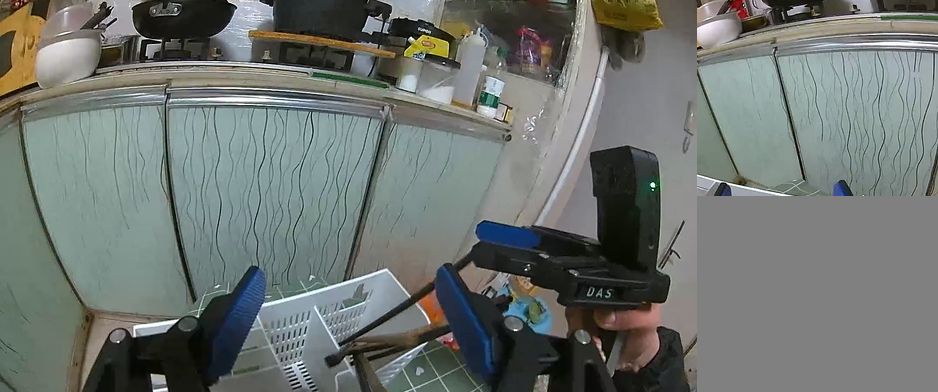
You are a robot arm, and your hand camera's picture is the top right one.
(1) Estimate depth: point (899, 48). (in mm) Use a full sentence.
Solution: Looking through the camera, point (899, 48) is about 424 millimeters away.
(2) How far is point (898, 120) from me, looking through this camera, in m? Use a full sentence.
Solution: The camera is separated from point (898, 120) by 0.489 meters.
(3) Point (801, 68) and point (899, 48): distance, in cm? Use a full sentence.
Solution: The straight-line distance between point (801, 68) and point (899, 48) is 26.5 centimeters.
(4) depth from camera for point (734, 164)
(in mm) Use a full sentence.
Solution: The camera is separated from point (734, 164) by 1011 millimeters.
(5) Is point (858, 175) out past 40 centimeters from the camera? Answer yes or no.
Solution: yes
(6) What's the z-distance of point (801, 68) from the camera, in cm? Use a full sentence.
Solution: In this image, the depth of point (801, 68) is roughly 57.1 centimeters.
